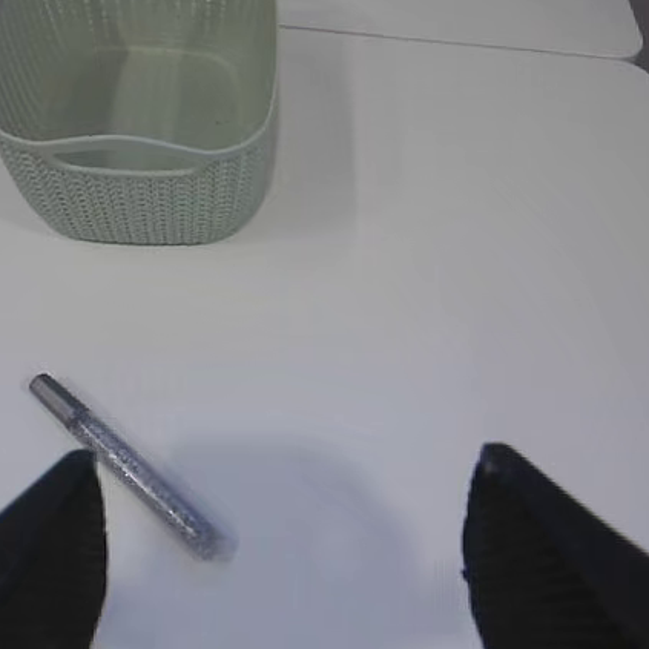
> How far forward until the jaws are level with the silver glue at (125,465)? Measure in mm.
203mm.
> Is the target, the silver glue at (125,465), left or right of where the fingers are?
Left.
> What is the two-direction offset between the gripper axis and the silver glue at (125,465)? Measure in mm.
72mm left, then 145mm down.
